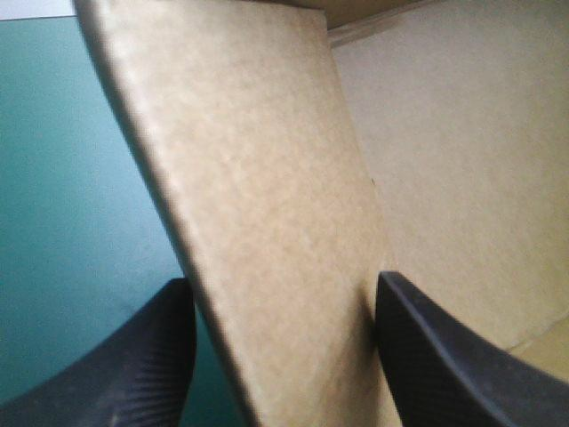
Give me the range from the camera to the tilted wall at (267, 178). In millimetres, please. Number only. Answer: 91
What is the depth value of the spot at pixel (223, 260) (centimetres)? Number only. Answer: 7.3
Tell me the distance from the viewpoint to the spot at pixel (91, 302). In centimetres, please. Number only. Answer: 24.9
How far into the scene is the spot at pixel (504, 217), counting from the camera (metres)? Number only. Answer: 0.188
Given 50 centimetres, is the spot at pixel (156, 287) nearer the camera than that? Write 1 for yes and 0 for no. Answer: 1
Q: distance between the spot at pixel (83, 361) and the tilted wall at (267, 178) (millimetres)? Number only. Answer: 48
